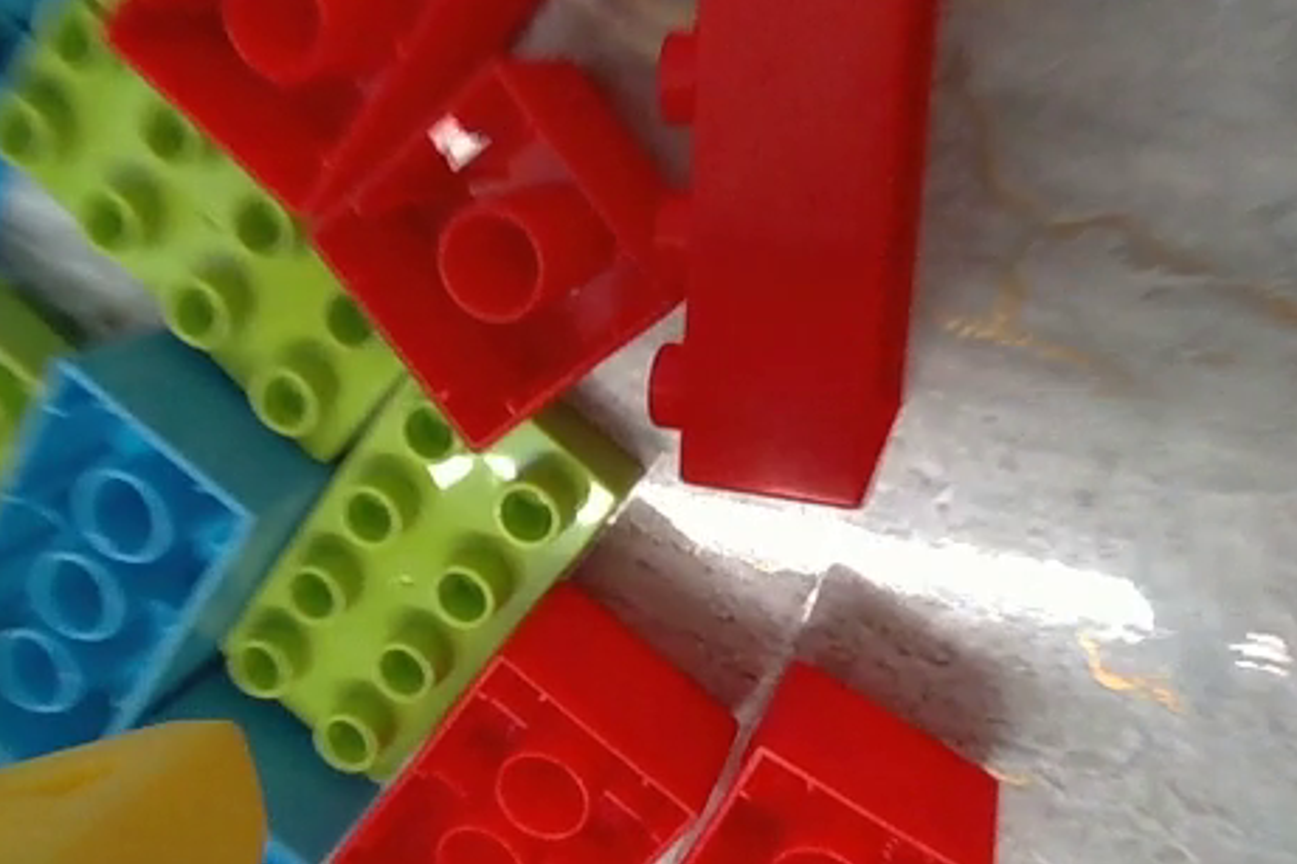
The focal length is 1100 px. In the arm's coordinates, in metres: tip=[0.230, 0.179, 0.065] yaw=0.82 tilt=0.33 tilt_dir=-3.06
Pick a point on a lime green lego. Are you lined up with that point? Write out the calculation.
Lime green lego: at (431, 541)
Where the gripper would land: (884, 535)
Error right in the image ≈ -0.059 m
Error up in the image ≈ -0.001 m
Image right, in the arm's axes = (cos(yaw), sin(yaw)) = (cos(0.82), sin(0.82)) = (0.682, 0.731)
Image up, in the arm's axes = (-sin(yaw), cos(yaw)) = (-0.731, 0.682)
Move = error right * image right + error up * image up = -0.059 * (0.682, 0.731) + (-0.001) * (-0.731, 0.682) = (-0.040, -0.044) m
Target = tip + move = (0.230, 0.179) + (-0.040, -0.044) = (0.190, 0.135) m
Length of the move = sqrt((-0.040)^2 + (-0.044)^2) = 0.059 m
Lined up (within 0.02 m)? 0.059 >= 0.02, so no
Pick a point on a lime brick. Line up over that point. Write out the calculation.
Lime brick: at (158, 198)
Where the gripper would land: (884, 535)
Error right in the image ≈ -0.093 m
Error up in the image ≈ 0.045 m
Image right, in the arm's axes = (cos(yaw), sin(yaw)) = (cos(0.82), sin(0.82)) = (0.682, 0.731)
Image up, in the arm's axes = (-sin(yaw), cos(yaw)) = (-0.731, 0.682)
Move = error right * image right + error up * image up = -0.093 * (0.682, 0.731) + 0.045 * (-0.731, 0.682) = (-0.096, -0.037) m
Target = tip + move = (0.230, 0.179) + (-0.096, -0.037) = (0.134, 0.142) m
Length of the move = sqrt((-0.096)^2 + (-0.037)^2) = 0.103 m
Lined up to begin with (within 0.02 m)? 0.103 >= 0.02, so no
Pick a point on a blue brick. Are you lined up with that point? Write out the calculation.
Blue brick: at (144, 507)
Where the gripper would land: (884, 535)
Error right in the image ≈ -0.096 m
Error up in the image ≈ 0.005 m
Image right, in the arm's axes = (cos(yaw), sin(yaw)) = (cos(0.82), sin(0.82)) = (0.682, 0.731)
Image up, in the arm's axes = (-sin(yaw), cos(yaw)) = (-0.731, 0.682)
Move = error right * image right + error up * image up = -0.096 * (0.682, 0.731) + 0.005 * (-0.731, 0.682) = (-0.069, -0.067) m
Target = tip + move = (0.230, 0.179) + (-0.069, -0.067) = (0.161, 0.112) m
Length of the move = sqrt((-0.069)^2 + (-0.067)^2) = 0.096 m
Lined up (within 0.02 m)? 0.096 >= 0.02, so no
